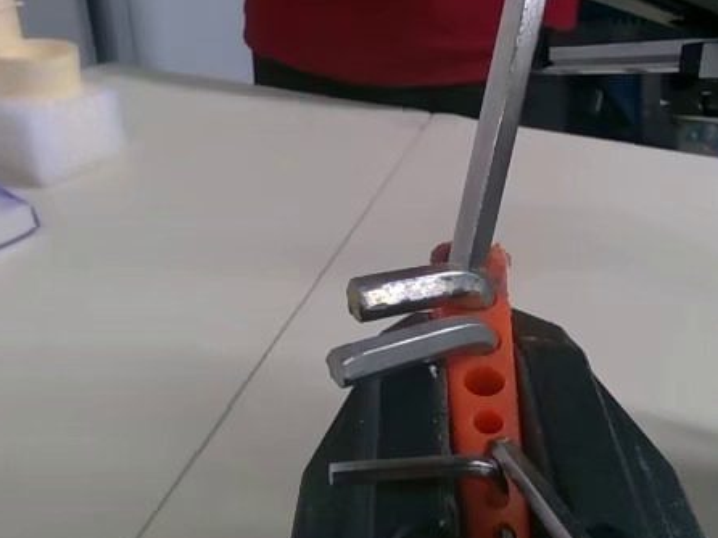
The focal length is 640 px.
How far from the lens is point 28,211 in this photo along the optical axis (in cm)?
41.2

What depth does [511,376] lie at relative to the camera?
0.07 meters

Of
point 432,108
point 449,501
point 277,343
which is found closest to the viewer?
point 449,501

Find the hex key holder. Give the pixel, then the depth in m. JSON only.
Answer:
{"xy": [482, 377], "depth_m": 0.073}

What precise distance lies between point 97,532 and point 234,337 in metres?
0.12

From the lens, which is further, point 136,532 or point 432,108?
point 432,108

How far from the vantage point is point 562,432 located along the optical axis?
0.06 meters

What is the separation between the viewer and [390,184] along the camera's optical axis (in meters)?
0.50

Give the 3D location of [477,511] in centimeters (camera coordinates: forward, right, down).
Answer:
(6.4, 1.2, 2.5)

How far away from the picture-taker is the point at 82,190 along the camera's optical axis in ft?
1.56

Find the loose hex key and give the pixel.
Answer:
(512,70)

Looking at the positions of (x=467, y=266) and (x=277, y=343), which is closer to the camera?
(x=467, y=266)

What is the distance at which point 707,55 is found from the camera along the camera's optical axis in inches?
4.70

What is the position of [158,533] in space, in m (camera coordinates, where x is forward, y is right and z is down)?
(0.237, -0.074, 0.098)

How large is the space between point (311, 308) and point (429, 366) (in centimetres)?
28.6

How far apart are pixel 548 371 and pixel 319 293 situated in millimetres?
300

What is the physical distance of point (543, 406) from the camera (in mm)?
67

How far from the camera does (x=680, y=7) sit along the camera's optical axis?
0.341 feet

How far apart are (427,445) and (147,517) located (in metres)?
0.21
